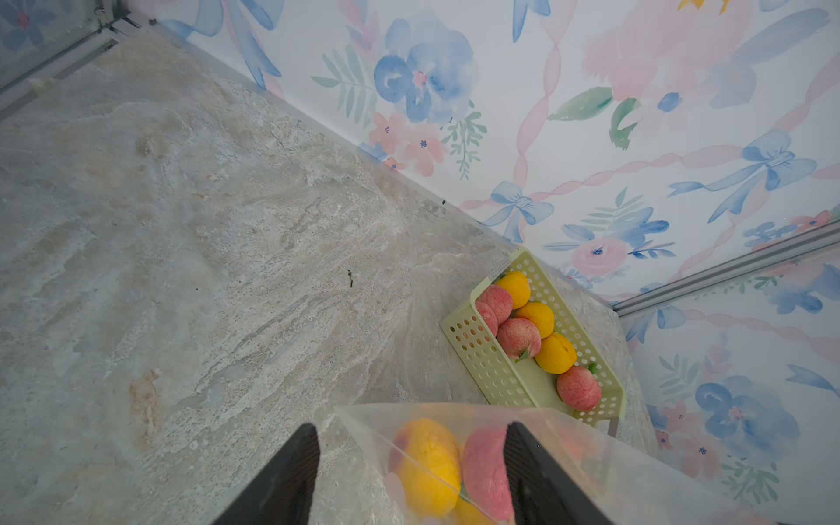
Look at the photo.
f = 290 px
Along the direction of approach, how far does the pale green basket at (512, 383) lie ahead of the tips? ~8.5 in
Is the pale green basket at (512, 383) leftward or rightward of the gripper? right
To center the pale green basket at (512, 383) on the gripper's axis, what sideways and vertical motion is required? right by 5.0 in and down by 8.4 in
